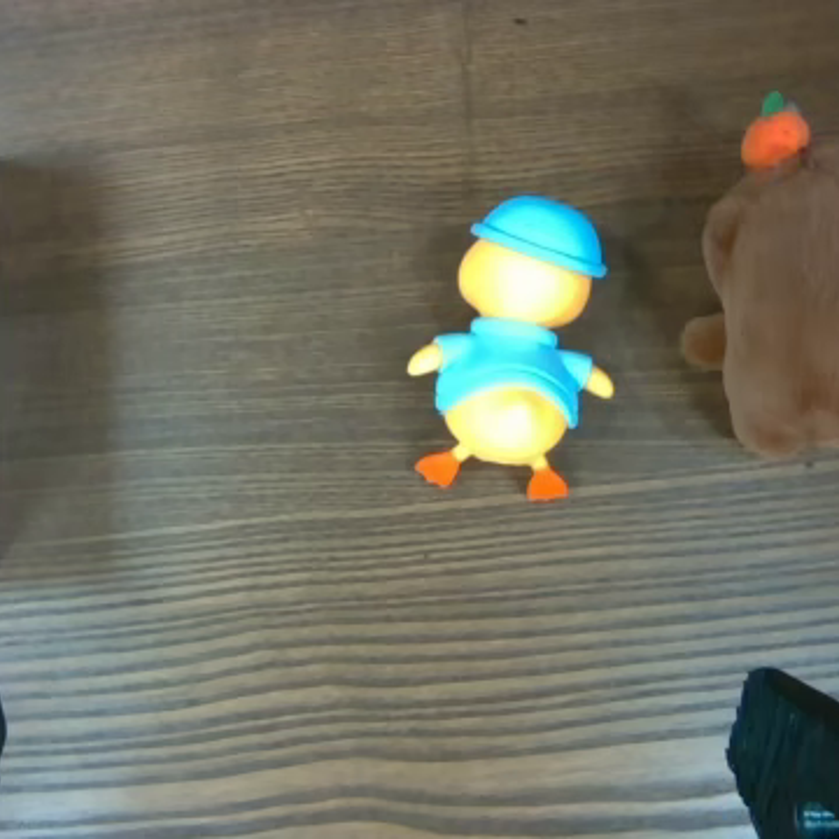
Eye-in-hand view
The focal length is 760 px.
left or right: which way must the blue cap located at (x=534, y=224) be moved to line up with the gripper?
left

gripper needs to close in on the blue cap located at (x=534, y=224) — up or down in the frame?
up

